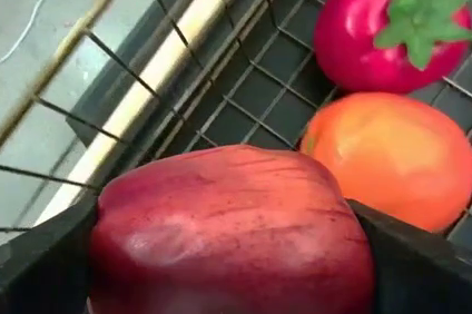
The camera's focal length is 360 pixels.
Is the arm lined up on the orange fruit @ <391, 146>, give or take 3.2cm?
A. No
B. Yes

A

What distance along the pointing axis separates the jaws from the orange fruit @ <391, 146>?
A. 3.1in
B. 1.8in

B

